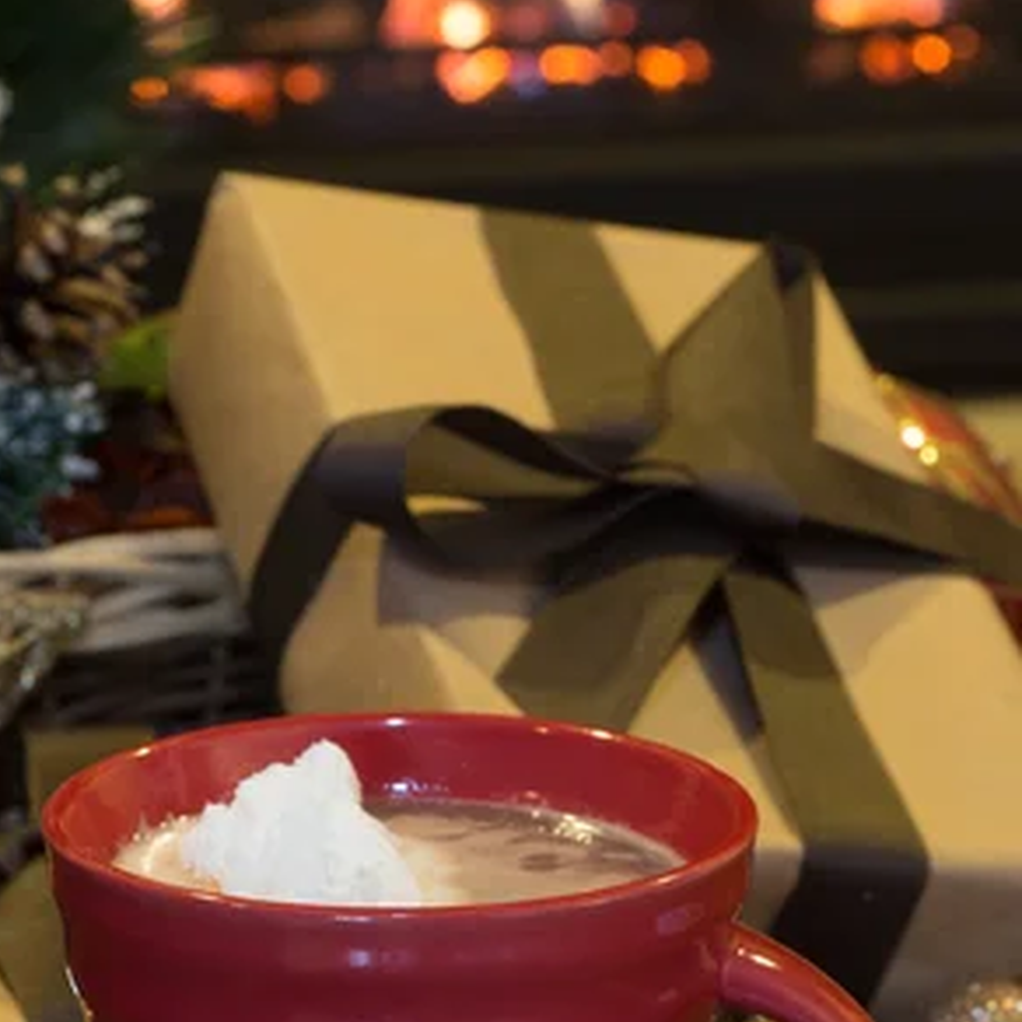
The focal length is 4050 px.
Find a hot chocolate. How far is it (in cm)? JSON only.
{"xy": [456, 855], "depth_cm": 55.0}
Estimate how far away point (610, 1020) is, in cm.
51.8
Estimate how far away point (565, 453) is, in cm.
70.2
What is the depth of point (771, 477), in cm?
70.8
